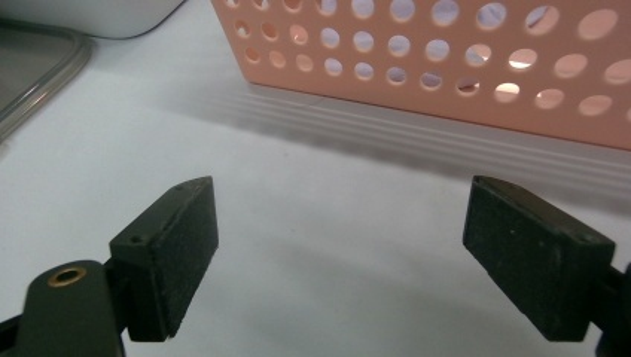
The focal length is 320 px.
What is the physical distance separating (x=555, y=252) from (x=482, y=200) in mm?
25

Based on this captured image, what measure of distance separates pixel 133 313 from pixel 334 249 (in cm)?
7.6

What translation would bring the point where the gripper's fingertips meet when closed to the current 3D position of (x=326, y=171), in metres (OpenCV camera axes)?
(-0.003, -0.010, 0.034)

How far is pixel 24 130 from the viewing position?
0.194m

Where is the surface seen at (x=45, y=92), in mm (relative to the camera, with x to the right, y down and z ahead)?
(-174, -55, 207)

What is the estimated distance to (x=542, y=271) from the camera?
0.219 ft

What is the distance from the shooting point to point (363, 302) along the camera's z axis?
113 millimetres

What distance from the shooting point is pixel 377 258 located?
122mm

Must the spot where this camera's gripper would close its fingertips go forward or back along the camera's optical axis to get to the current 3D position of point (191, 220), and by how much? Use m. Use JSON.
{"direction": "back", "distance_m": 0.032}

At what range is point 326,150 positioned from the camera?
0.154 metres

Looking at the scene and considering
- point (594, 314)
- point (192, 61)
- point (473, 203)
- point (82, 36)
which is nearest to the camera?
point (594, 314)

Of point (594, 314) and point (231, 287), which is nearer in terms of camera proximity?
point (594, 314)

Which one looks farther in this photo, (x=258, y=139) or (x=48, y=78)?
(x=48, y=78)

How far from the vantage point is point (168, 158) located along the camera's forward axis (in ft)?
0.542

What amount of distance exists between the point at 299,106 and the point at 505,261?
0.123m

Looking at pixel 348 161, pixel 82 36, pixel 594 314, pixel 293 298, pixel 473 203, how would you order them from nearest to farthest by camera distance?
pixel 594 314 → pixel 473 203 → pixel 293 298 → pixel 348 161 → pixel 82 36

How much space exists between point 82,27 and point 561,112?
299mm

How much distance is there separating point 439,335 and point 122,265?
0.310ft

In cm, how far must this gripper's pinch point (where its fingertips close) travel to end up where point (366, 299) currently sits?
3.7

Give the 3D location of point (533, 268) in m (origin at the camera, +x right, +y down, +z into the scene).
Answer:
(0.047, 0.019, 0.069)

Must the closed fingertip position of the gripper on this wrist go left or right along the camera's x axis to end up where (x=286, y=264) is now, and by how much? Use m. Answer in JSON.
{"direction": "left", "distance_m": 0.020}

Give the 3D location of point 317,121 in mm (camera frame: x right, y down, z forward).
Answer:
(2, -29, 165)

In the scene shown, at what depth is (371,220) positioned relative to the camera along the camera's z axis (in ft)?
0.428

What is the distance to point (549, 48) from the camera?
0.357 ft

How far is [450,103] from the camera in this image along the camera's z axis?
0.471 ft

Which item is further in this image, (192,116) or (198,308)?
(192,116)
